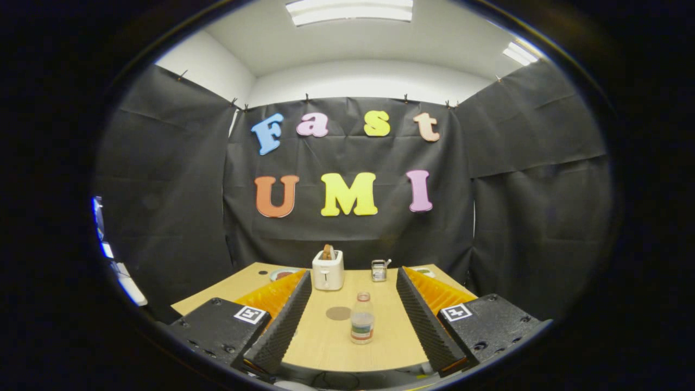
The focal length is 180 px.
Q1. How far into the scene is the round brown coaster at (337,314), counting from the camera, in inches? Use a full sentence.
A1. The round brown coaster at (337,314) lies at roughly 19.8 in from the camera.

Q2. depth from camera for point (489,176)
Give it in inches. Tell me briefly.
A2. Point (489,176) appears at a camera distance of 35.2 in.

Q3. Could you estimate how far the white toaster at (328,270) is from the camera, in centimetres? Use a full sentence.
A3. Seen from the camera, the white toaster at (328,270) lies at a depth of 67.4 cm.

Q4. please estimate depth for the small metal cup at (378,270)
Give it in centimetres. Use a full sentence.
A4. The small metal cup at (378,270) appears at a camera distance of 78.5 cm.

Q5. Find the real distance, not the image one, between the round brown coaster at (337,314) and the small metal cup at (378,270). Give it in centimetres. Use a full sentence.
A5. distance from the round brown coaster at (337,314) to the small metal cup at (378,270) is roughly 34.1 cm

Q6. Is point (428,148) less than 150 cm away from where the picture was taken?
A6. yes

